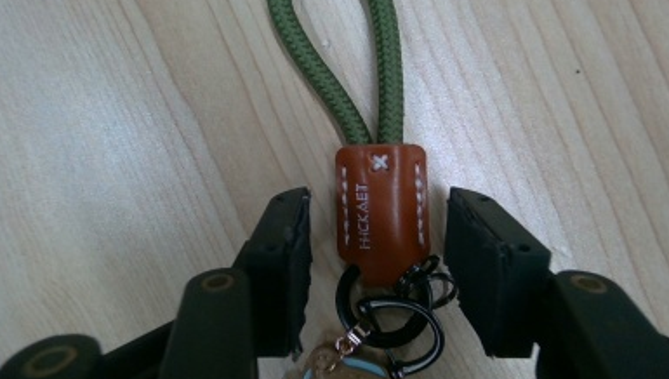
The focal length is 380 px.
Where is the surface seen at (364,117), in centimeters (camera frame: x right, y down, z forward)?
(0.9, -2.1, 11.2)

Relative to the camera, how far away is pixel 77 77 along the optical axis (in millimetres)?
116

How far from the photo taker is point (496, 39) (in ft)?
0.360

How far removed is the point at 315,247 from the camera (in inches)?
4.52

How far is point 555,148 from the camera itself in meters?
0.110

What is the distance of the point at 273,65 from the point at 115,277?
0.267ft

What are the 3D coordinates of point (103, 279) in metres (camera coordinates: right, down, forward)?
(-0.072, 0.028, 0.119)

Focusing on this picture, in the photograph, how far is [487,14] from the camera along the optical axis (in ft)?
0.360

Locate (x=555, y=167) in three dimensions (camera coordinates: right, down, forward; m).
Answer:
(0.066, -0.006, 0.110)

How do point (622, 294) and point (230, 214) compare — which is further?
point (230, 214)

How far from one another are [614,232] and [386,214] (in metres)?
0.071

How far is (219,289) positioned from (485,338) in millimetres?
53

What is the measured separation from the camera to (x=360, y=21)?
112 mm

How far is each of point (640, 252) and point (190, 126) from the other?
141 mm

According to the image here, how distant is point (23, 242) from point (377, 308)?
0.111m

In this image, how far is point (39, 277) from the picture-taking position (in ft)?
0.392

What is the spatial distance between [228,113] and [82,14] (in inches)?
2.08

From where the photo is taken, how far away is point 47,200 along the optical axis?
0.388ft

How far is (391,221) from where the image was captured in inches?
3.96
